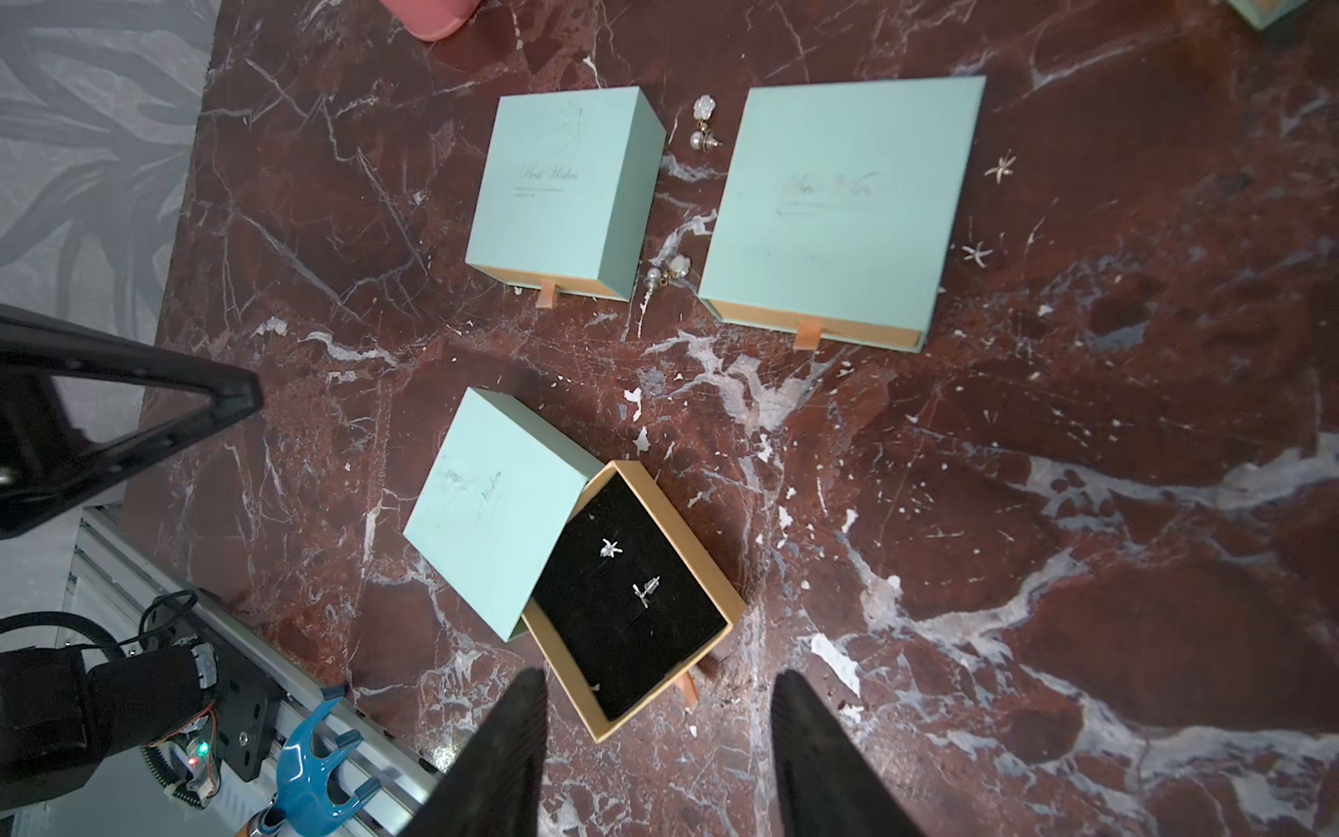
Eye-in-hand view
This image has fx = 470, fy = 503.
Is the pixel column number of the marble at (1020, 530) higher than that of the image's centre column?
yes
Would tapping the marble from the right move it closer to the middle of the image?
yes
